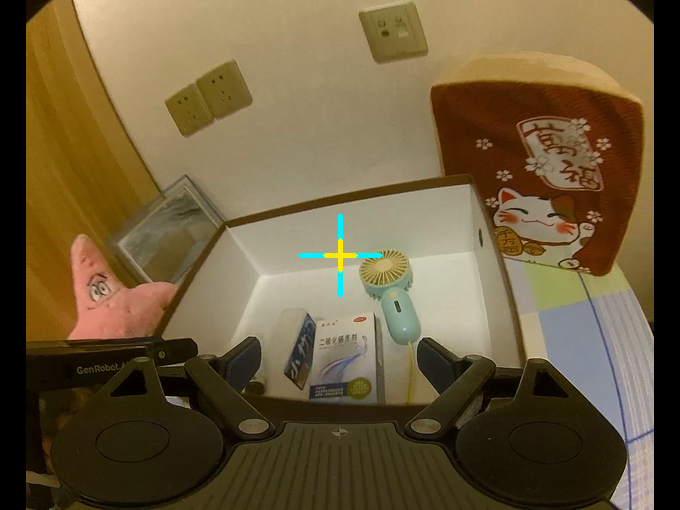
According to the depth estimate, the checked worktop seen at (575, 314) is 24.7 centimetres from the camera.
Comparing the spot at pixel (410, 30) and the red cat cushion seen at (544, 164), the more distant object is the spot at pixel (410, 30).
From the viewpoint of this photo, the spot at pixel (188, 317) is 32.4 centimetres away.
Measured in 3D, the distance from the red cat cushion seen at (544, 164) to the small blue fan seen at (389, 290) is 22.1 centimetres.
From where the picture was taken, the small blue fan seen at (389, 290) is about 32.8 centimetres away.
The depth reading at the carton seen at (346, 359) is 27.1 centimetres.
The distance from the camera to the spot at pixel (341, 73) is 37.9 centimetres.
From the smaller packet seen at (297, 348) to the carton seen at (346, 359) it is 5.1 centimetres.
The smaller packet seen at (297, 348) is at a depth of 28.7 centimetres.
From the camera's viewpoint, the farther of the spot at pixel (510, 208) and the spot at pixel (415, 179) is the spot at pixel (415, 179).
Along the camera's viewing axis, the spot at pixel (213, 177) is 53.4 centimetres out.
